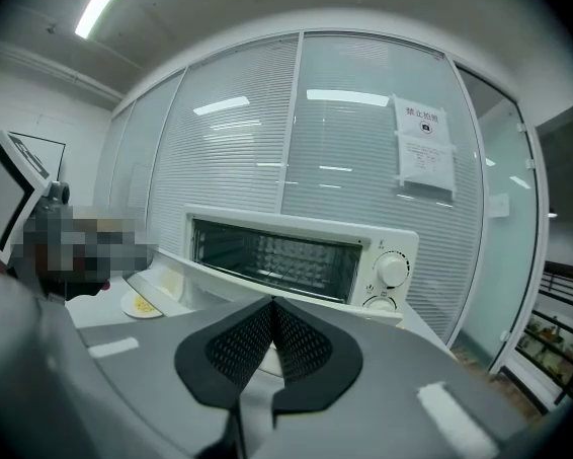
(1) what depth is the knobs at (x=392, y=270) at
[meters] Roughly is fine.
Solution: ~0.18m
(2) Which has the larger distance to the camera, pixel (x=348, y=239) or pixel (x=189, y=227)?
Solution: pixel (x=189, y=227)
(3) Could you estimate how far pixel (x=354, y=188) is from the camera (meters)? Roughly is fine.
Solution: ~0.63m
